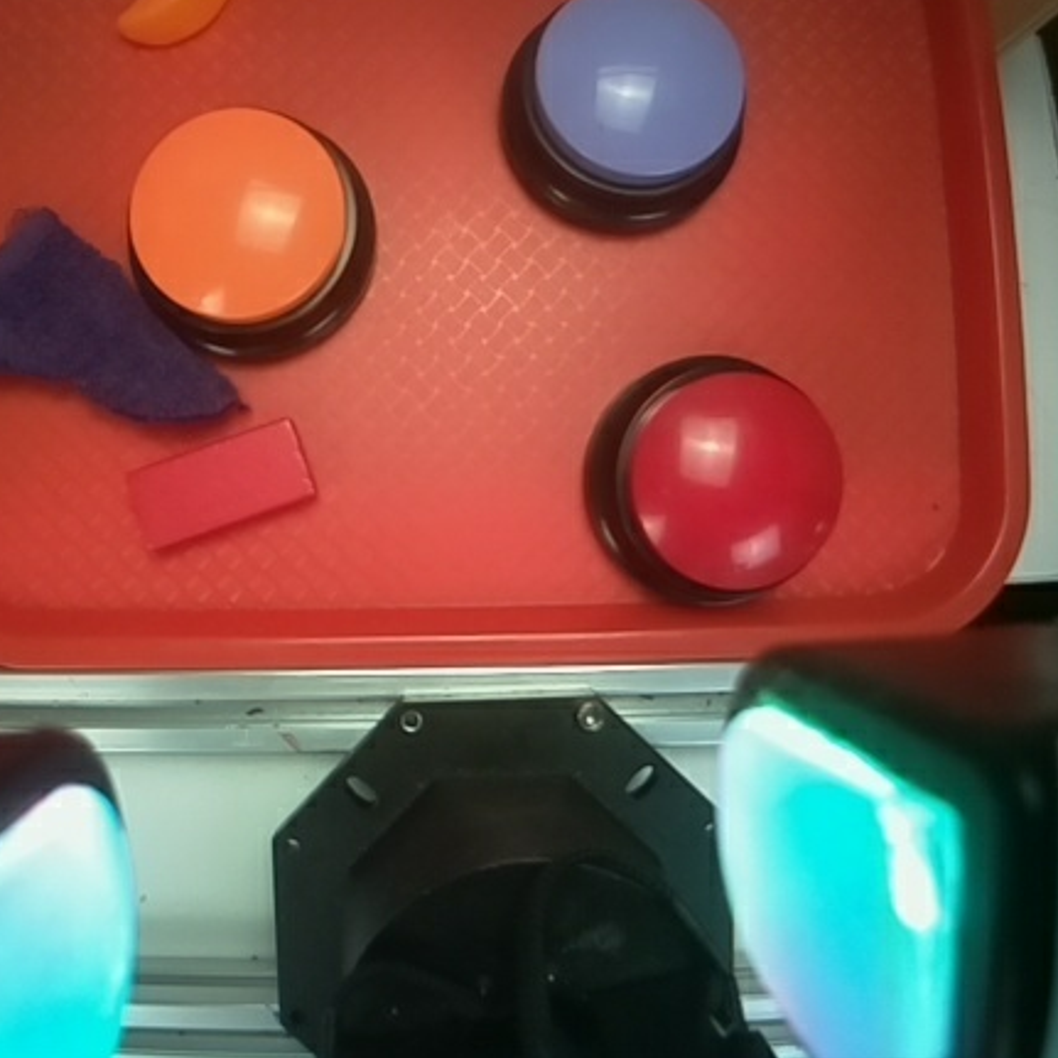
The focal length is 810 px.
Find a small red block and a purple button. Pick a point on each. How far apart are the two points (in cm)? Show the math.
Small red block: pixel (236, 479), depth ~ 29.1 cm
Purple button: pixel (639, 74), depth ~ 27.0 cm
Gap across the image ~ 19.7 cm
Depth gap = 29.1 - 27.0 = 2.1 cm
Straight-line distance = sqrt(gap across the image**2 + depth gap**2) = sqrt(19.7**2 + 2.1**2) = 19.8 cm
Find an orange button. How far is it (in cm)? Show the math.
Location: (236, 202)
Opposite edges: (131, 216), (347, 216)
Size in pixels = 347 - 131 = 216 px
Actual size ~ 7.2 cm
Distance = focal length * actual size / size in pixels = 810 * 7.2 / 216 = 27.0 cm
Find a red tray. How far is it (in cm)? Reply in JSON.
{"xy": [848, 263], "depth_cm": 30.1}
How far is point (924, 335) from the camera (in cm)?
30.1
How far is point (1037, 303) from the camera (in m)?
0.305
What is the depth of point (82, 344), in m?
0.291
